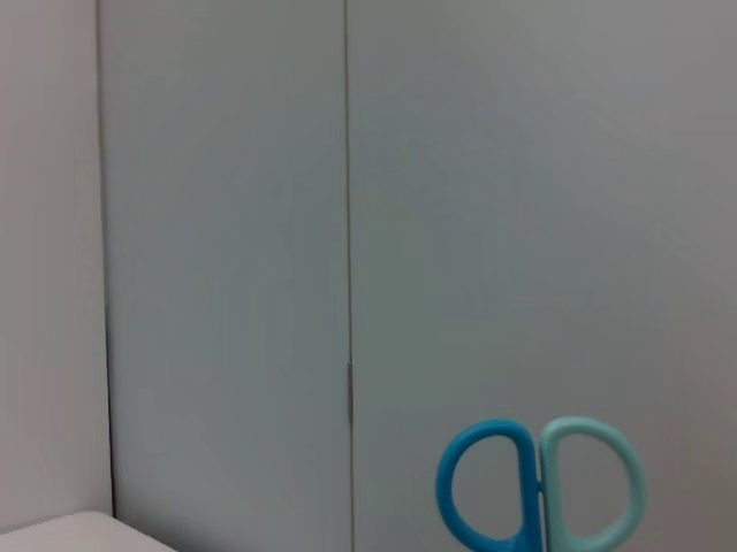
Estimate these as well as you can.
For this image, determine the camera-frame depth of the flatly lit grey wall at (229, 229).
Roughly 623 millimeters from the viewpoint.

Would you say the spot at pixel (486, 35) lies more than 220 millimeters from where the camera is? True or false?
true

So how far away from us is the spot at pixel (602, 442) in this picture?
Looks like 383 millimeters.

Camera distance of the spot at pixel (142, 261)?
Approximately 738 millimeters.

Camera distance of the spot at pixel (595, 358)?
I'd estimate 386 millimeters.

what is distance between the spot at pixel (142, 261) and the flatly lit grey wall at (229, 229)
It's about 165 millimeters.

